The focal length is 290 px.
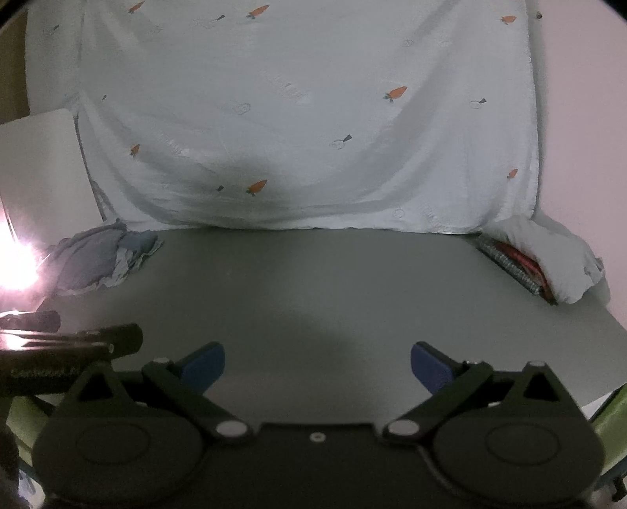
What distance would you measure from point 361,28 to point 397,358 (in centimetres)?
84.8

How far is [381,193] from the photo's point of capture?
0.843 m

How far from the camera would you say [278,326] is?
547mm

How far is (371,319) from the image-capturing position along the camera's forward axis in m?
0.555

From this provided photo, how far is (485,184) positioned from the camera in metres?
0.794

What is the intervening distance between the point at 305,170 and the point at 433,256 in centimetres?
44.0

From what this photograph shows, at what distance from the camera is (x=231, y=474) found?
0.040m

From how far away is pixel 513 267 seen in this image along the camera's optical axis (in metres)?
0.657

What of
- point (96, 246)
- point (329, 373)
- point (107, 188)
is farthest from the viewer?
point (107, 188)

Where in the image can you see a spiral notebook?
[515,267]

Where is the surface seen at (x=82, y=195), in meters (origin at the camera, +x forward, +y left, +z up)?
(0.839, 0.879, 0.238)

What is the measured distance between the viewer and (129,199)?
3.055 feet

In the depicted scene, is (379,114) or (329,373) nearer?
(329,373)

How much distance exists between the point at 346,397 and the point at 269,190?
0.640 metres

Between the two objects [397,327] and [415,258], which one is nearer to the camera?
[397,327]

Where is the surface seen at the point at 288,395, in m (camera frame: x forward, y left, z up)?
(0.408, 0.039, -0.215)

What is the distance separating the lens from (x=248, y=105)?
758 mm

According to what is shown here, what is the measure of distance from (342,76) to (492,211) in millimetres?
628
